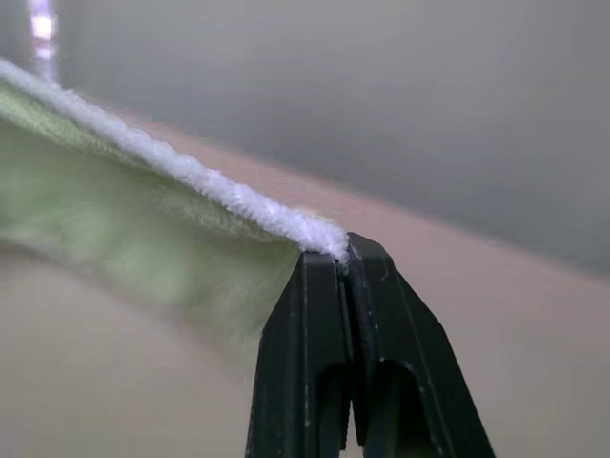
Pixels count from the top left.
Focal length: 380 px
Operator: Of the white edging near (315, 233) and the spot at (315, 324), which one is farther from the camera?
Robot: Of the two, the spot at (315, 324) and the white edging near (315, 233), the farther is the white edging near (315, 233).
Operator: Of the two, the spot at (431, 332) and the spot at (313, 228), which is closest to the camera?
Robot: Of the spot at (431, 332) and the spot at (313, 228), the camera is closer to the spot at (431, 332).
Operator: distance from camera to the spot at (340, 293)? [m]
Robot: The camera's distance to the spot at (340, 293) comes out to 0.075 meters.
Operator: What depth would a depth sensor at the camera report for the spot at (385, 322)? [m]
Robot: Along the camera's viewing axis, the spot at (385, 322) is 0.064 meters out.
Operator: What's the depth to the spot at (322, 331)? [m]
Robot: The scene depth at the spot at (322, 331) is 0.062 meters.
